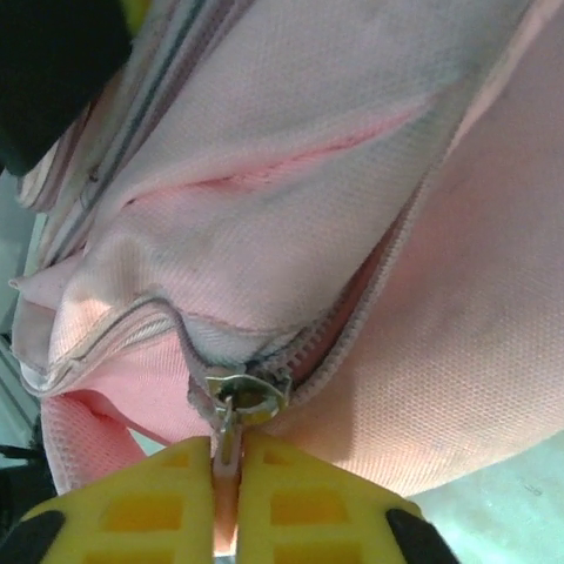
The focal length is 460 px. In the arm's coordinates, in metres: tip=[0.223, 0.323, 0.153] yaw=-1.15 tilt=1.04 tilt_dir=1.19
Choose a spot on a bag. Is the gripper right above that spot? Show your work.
Bag: pixel (310, 141)
Spot straight below the gripper: (295, 451)
Offset right in the image ~ 0.028 m
Offset up in the image ~ 0.058 m
Image right, in the arm's axes = (cos(yaw), sin(yaw)) = (cos(-1.15), sin(-1.15)) = (0.408, -0.913)
Image up, in the arm's axes = (-sin(yaw), cos(yaw)) = (0.913, 0.408)
Move = offset right * image right + offset up * image up = 0.028 * (0.408, -0.913) + 0.058 * (0.913, 0.408) = (0.064, -0.002) m
Goal = tip + move = (0.223, 0.323) + (0.064, -0.002) = (0.287, 0.321) m
Distance to move = sqrt(0.064**2 + (-0.002)**2) = 0.064 m
Lined up (within 0.02 m)? 0.064 >= 0.02, so no
